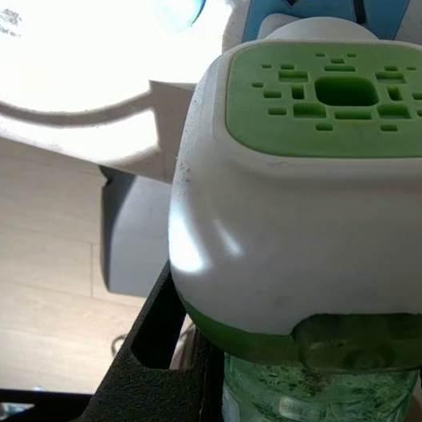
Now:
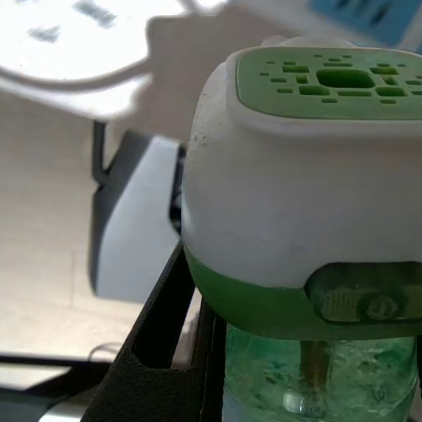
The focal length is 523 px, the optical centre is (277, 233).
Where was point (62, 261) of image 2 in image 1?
[81, 251]
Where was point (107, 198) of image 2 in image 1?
[115, 192]
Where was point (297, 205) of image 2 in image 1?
moved
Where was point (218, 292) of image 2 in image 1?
on the gripper
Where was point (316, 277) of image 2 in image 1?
on the gripper
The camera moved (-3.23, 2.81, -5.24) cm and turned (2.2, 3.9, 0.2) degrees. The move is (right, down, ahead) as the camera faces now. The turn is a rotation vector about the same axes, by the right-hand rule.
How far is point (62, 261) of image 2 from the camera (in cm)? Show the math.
Match in image 1: (81, 251)
Lens distortion: small
Corrected for the turn = (81, 251) rotated by (-2.2, -3.9, -0.2) degrees = (39, 273)
Shift in x = 39 - 62 = -23 px
Pixels from centre = 39 - 277 = -238 px
Depth = (focal length × move right - pixels from centre × move ahead) / shift = (523 × (-3.23) - (-238) × (-5.24)) / (-23) = (-1689.29 - 1247.12) / (-23) = -2936.41 / (-23) = 127.7 cm
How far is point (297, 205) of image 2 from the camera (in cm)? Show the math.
Match in image 1: it moved, so can't triangulate
Estimated depth ≈ 7.1 cm
